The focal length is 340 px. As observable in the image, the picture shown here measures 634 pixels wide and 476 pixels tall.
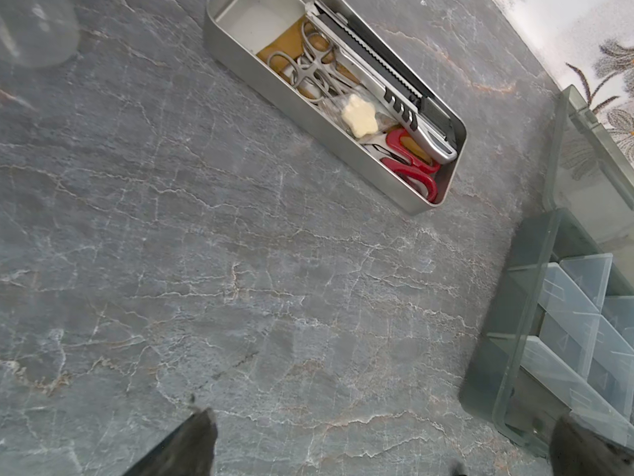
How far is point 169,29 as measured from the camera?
22.8cm

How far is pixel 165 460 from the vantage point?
8.6cm

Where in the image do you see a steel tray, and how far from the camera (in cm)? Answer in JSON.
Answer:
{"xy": [301, 120], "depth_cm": 24.0}

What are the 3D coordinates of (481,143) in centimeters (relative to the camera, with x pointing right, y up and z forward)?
(16.6, 8.9, 31.5)

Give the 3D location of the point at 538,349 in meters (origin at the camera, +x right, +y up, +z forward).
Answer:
(0.174, -0.083, 0.237)

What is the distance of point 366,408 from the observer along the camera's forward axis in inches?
9.25

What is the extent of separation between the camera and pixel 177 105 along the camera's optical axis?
223 mm

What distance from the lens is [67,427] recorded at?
0.608 feet

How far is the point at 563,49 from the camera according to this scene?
38.8 centimetres

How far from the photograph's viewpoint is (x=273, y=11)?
25.2 cm

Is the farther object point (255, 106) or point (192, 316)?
point (255, 106)

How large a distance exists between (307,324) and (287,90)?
143 mm

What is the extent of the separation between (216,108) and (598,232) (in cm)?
43.6

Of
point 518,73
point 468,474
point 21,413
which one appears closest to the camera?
point 21,413

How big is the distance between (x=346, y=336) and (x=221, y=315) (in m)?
0.08

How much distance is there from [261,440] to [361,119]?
0.692ft

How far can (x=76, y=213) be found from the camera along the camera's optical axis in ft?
0.65

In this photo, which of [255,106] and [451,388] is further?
[451,388]
